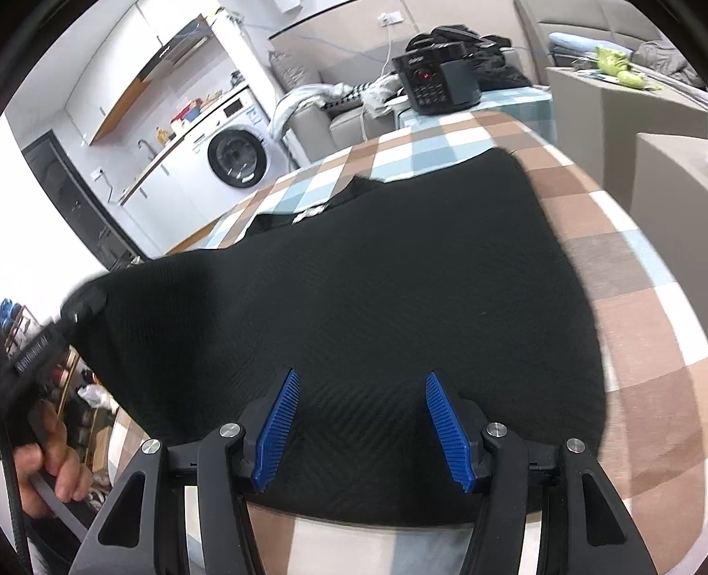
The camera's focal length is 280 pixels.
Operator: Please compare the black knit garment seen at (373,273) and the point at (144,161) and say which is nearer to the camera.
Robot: The black knit garment seen at (373,273)
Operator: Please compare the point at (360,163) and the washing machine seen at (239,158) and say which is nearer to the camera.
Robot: The point at (360,163)
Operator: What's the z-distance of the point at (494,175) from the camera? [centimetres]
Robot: About 24 cm
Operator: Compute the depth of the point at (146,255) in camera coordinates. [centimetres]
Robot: About 236 cm
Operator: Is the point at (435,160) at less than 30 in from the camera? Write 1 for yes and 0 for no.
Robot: 1
